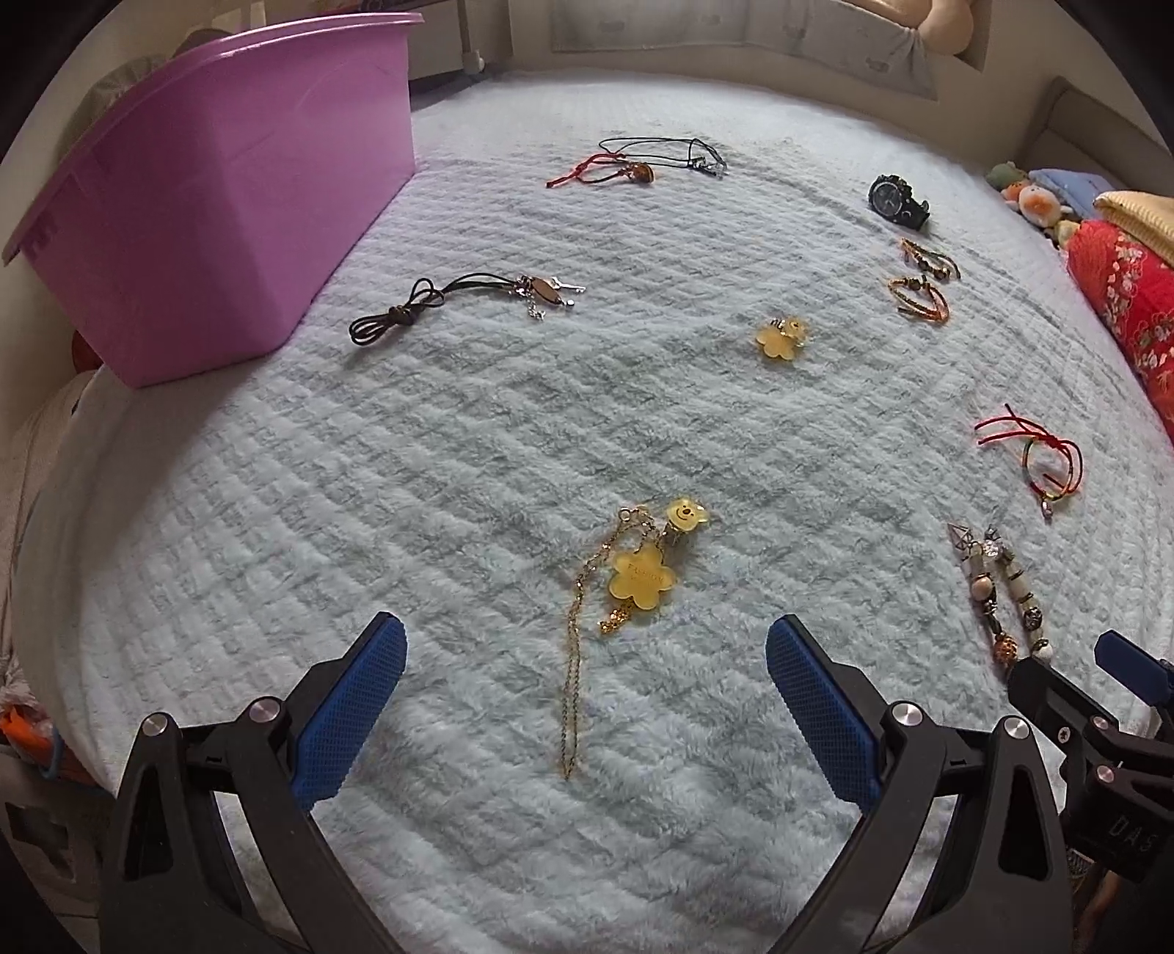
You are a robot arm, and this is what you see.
Suppose the yellow flower charm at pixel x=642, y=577 slid a tiny bit left within the picture. Would its on-screen distance from the black watch grow?
(A) no
(B) yes
B

If a laser dot intended for the yellow flower charm fell on the black watch, would the dot be off to the left or right of where it should be?
(A) left
(B) right
B

In standard image coordinates, where y grows downward, which of the yellow flower charm or the black watch has the smaller y value?
(A) the yellow flower charm
(B) the black watch
B

